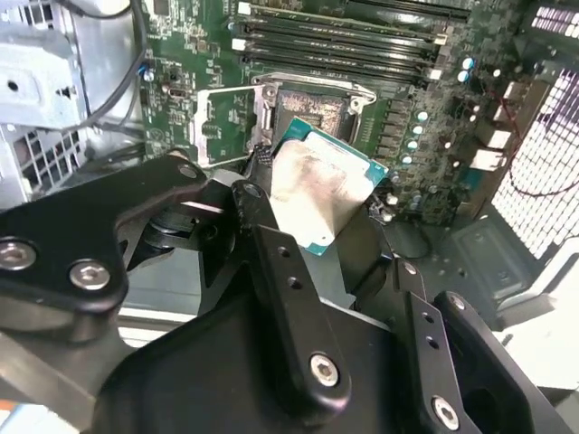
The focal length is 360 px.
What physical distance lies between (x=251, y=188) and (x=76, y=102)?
17.1 centimetres

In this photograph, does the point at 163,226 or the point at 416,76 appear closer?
the point at 163,226

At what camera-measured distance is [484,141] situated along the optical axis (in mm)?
292

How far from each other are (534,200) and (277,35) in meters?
0.223

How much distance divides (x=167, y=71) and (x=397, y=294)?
262mm

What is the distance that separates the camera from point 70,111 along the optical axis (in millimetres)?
223

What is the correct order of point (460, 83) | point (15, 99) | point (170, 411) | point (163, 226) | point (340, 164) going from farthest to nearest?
point (460, 83) → point (15, 99) → point (340, 164) → point (163, 226) → point (170, 411)

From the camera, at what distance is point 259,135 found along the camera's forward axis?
0.306 metres

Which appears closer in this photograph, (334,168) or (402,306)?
(402,306)

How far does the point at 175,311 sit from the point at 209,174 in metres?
0.146

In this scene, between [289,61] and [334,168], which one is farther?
[289,61]

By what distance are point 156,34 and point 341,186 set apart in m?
0.216

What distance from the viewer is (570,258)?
0.708 ft

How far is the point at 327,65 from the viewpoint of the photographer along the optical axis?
279 mm

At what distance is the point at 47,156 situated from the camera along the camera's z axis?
285 millimetres

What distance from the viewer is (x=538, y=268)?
240 mm

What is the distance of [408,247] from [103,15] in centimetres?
31.9

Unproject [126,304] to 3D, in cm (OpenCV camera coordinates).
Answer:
(-10.4, 5.7, 23.1)

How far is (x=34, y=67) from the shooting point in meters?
0.208

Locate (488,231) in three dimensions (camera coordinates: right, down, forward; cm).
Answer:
(16.4, 1.4, 29.1)

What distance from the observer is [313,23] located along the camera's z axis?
0.262 m

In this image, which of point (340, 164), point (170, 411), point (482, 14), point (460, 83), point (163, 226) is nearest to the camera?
point (170, 411)

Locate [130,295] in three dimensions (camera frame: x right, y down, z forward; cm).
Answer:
(-10.5, 5.4, 24.0)
